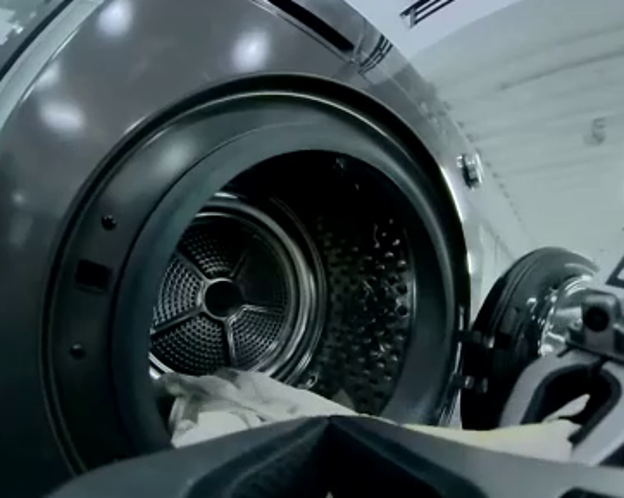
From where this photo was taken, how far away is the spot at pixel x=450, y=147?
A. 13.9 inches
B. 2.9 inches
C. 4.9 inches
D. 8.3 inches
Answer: A
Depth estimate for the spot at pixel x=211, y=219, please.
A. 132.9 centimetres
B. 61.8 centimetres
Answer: B
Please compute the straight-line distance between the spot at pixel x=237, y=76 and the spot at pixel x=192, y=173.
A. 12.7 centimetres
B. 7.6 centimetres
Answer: B
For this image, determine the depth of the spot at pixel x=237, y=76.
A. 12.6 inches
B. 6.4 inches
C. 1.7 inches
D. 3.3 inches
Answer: B
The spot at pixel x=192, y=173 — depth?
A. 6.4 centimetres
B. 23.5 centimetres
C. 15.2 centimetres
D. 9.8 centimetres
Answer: C
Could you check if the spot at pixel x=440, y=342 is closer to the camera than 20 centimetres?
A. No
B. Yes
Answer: A
